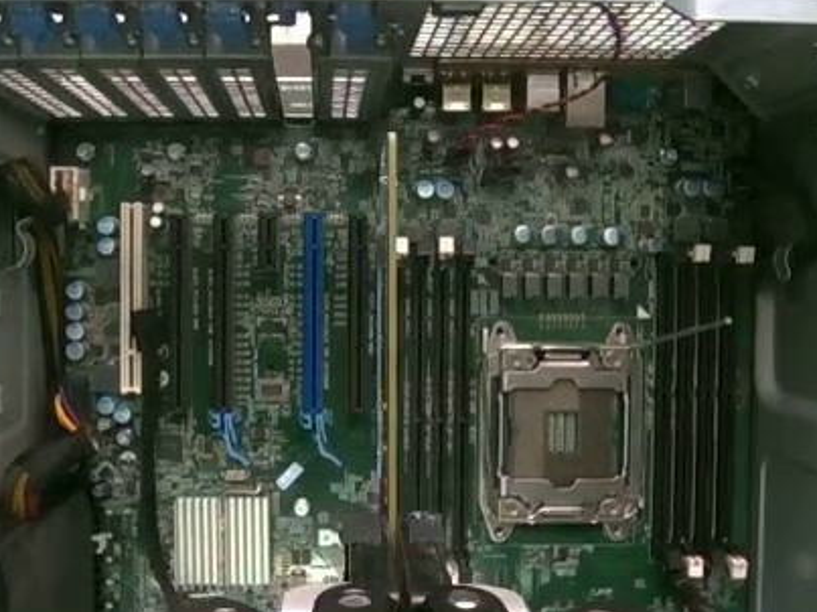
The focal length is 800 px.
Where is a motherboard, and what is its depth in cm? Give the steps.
Position in the image: (475, 319)
Opposite edges: (65, 358), (749, 358)
Apparent size = 749 − 65 = 684 px
True size ≈ 31.7 cm
Distance from the camera = focal length × true size / apparent size = 800 × 31.7 / 684 = 37.1 cm
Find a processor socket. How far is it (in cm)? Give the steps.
Position in the image: (562, 461)
Opposite edges: (559, 344), (562, 522)
Apparent size = √((562 − 559)² + (522 − 344)²) = 178 px
True size ≈ 8.2 cm
Distance from the camera = focal length × true size / apparent size = 800 × 8.2 / 178 = 36.9 cm
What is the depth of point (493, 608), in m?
0.108
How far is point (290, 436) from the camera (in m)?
0.370
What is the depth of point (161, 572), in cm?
36.4
